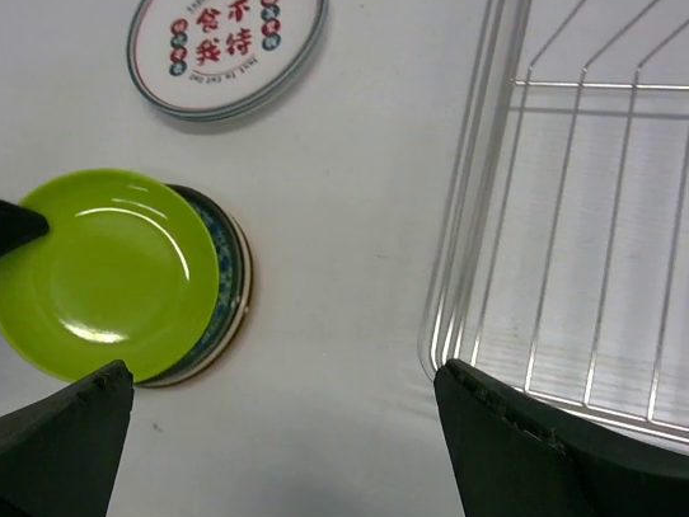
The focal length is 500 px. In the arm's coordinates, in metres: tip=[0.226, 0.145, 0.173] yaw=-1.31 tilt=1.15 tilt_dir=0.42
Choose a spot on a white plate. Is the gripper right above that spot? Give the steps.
White plate: at (210, 47)
Spot straight below the gripper: (380, 403)
Gap right in the image ≈ -0.117 m
Gap up in the image ≈ 0.287 m
Image right, in the arm's axes = (cos(yaw), sin(yaw)) = (cos(-1.31), sin(-1.31)) = (0.258, -0.966)
Image up, in the arm's axes = (-sin(yaw), cos(yaw)) = (0.966, 0.258)
Move = gap right * image right + gap up * image up = -0.117 * (0.258, -0.966) + 0.287 * (0.966, 0.258) = (0.247, 0.187) m
Target = tip + move = (0.226, 0.145) + (0.247, 0.187) = (0.473, 0.332) m
Distance to move = sqrt(0.247^2 + 0.187^2) = 0.310 m
Lined up (within 0.02 m)? 0.310 >= 0.02, so no
